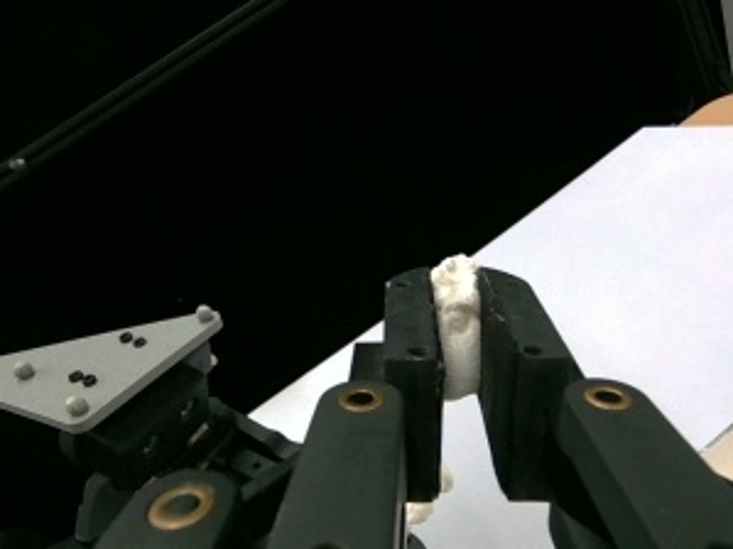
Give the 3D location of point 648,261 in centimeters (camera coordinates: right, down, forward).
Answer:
(19.5, -0.9, 35.3)

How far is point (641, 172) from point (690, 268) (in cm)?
17.3

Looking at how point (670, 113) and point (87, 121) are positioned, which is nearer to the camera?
point (87, 121)

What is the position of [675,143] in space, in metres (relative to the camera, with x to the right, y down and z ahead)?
(0.288, -0.122, 0.474)

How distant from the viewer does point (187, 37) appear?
1033mm

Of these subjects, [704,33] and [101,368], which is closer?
[101,368]

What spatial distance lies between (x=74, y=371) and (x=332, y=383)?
0.944 feet

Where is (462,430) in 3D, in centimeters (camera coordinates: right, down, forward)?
(6.0, 9.7, 32.7)

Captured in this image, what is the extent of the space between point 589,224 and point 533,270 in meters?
0.066

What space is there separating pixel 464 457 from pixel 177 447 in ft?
0.554

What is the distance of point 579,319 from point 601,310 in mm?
16

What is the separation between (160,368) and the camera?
0.597 ft

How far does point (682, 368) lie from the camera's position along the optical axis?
0.863 feet

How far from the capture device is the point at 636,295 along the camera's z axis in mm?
333

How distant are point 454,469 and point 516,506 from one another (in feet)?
0.168

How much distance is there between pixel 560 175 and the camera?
50.27 inches

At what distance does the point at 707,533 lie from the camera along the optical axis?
4.5cm

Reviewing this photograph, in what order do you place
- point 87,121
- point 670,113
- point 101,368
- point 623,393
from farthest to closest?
1. point 670,113
2. point 87,121
3. point 101,368
4. point 623,393

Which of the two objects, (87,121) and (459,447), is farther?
(87,121)

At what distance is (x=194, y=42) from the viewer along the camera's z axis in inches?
40.55

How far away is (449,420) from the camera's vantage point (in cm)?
34.1

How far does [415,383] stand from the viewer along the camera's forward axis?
0.076 meters

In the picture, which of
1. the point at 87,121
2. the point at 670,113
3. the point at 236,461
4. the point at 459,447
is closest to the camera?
the point at 236,461
